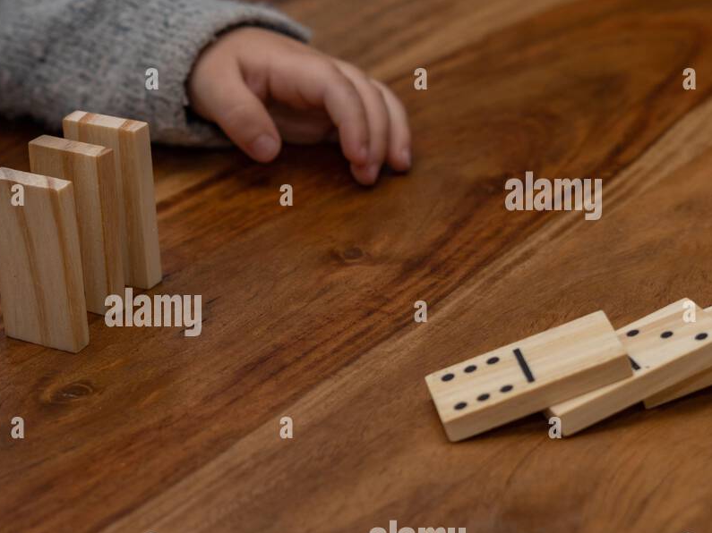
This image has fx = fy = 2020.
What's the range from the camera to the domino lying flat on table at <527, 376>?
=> 72.5 cm
